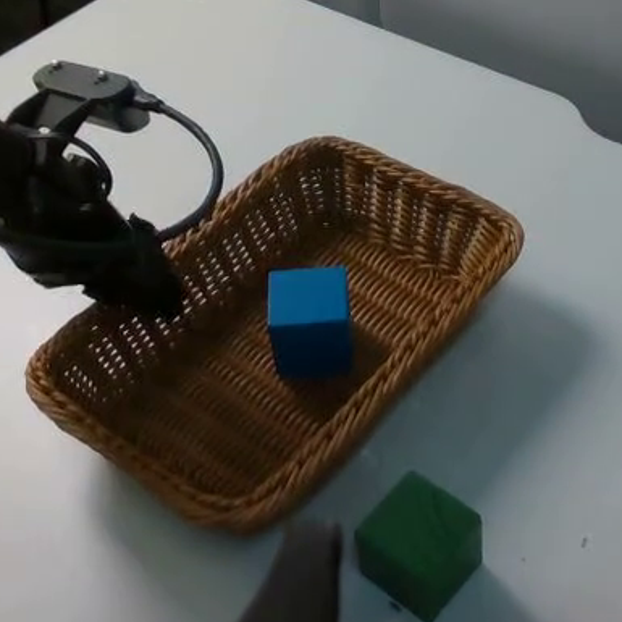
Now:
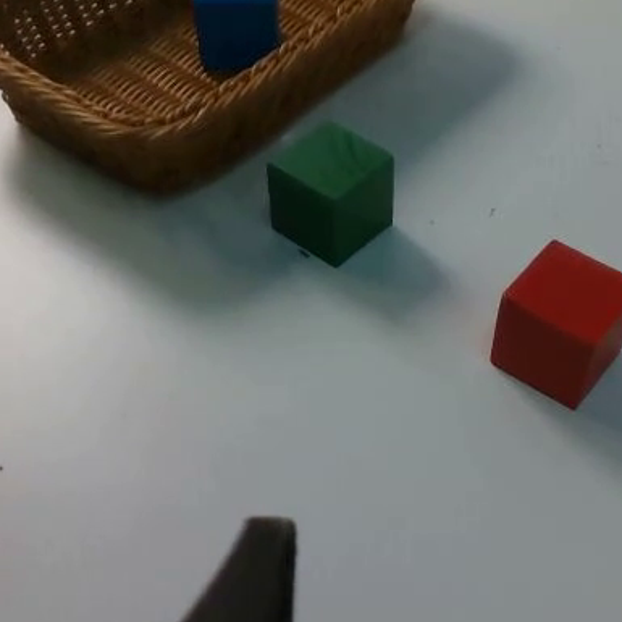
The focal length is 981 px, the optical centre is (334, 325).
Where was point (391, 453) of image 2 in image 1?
out of view
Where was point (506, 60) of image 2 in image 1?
[582, 339]
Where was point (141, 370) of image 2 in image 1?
out of view
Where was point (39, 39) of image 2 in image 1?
[120, 360]
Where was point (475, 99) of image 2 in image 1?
[555, 392]
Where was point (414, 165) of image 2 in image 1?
[498, 483]
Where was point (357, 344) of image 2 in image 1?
out of view
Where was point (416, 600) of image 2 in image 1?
out of view
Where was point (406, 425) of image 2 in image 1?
out of view
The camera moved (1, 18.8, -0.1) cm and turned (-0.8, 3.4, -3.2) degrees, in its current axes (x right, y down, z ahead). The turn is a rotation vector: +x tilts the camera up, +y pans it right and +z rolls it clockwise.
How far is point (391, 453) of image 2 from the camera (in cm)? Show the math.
In image 1: out of view, so can't triangulate
Depth ~ 46.2 cm
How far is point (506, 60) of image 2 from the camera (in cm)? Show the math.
In image 1: (582, 339)
Lens distortion: small
Corrected for the turn = (582, 339) rotated by (0.8, -3.4, 3.2) degrees = (520, 337)
Parallax in y = 337 - 60 = 277 px
Pixels from centre = 337 - 325 = 12 px
Depth = (focal length * move down - pixels from centre * move ahead) / parallax = (981 * 18.8 - 12 * (-0.1)) / 277 = (18442.8 - (-1.2)) / 277 = 18444 / 277 = 66.6 cm
